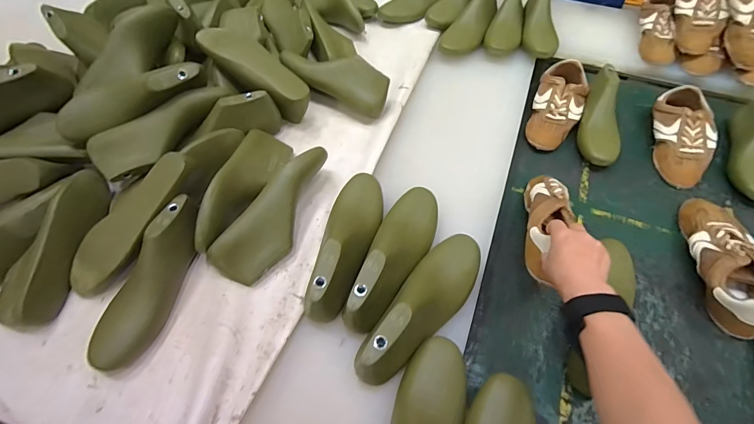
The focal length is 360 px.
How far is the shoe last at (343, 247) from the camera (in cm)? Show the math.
Endpoints: (373, 177), (309, 318)
Physical size ≈ 23.5 cm
Size in the image = sqrt((373 - 309)^2 + (318 - 177)^2) = 155 px
Distance = focal length * physical size / size in the image = 360 * 23.5 / 155 = 54.6 cm
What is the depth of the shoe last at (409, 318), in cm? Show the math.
Endpoints: (475, 240), (362, 381)
Physical size ≈ 24.2 cm
Size in the image = sqrt((475 - 362)^2 + (381 - 240)^2) = 181 px
Distance = focal length * physical size / size in the image = 360 * 24.2 / 181 = 48.1 cm
